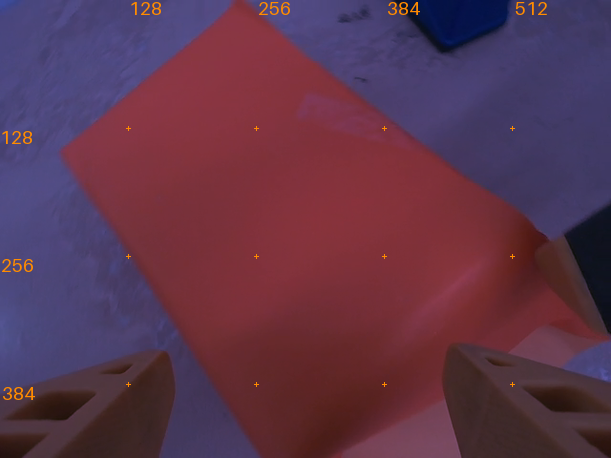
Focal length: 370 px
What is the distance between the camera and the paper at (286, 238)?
17.3cm

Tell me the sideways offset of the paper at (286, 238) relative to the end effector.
0.8cm to the left

